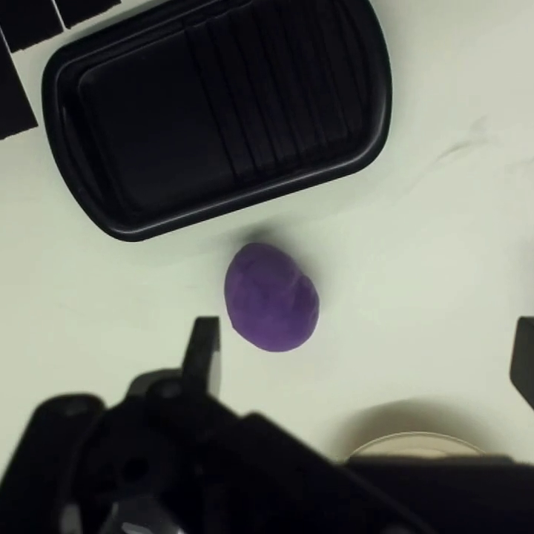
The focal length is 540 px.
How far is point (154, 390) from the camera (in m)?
0.115
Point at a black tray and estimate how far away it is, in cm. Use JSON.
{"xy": [216, 101], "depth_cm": 41.2}
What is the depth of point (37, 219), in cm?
47.6
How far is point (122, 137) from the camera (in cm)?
43.4
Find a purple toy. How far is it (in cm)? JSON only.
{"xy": [270, 290], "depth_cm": 39.4}
